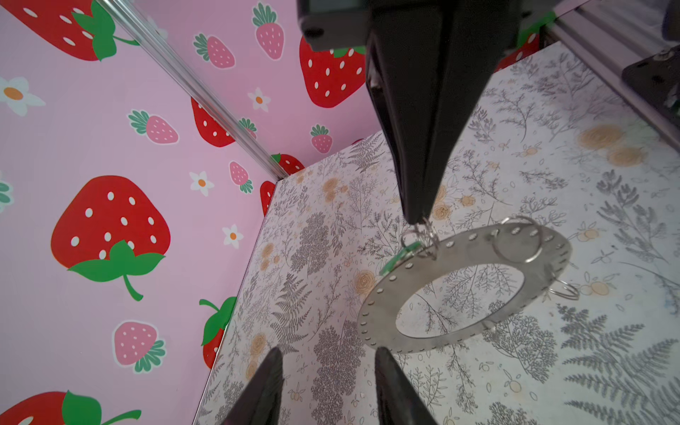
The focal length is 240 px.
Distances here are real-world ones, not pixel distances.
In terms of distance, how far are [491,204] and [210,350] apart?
1.977 feet

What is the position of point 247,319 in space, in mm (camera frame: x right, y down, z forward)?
(-177, 192, 509)

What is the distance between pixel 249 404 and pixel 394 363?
0.05 metres

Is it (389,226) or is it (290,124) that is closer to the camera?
(389,226)

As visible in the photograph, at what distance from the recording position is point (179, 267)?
1.692ft

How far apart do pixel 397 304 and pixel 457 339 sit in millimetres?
183

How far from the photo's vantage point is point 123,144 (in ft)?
1.59

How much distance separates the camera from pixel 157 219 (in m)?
0.50

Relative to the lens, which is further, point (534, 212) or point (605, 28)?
point (605, 28)

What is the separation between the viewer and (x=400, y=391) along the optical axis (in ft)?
0.22

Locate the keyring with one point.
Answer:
[478, 245]

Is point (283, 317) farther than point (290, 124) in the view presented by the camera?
No

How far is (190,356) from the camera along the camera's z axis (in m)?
0.49

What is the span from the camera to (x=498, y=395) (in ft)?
0.76

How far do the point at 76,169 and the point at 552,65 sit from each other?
2.748 feet

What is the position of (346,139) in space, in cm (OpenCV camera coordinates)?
(5.0, -23.3, 70.7)

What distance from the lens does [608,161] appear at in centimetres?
28.3

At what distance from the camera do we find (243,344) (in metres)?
0.47
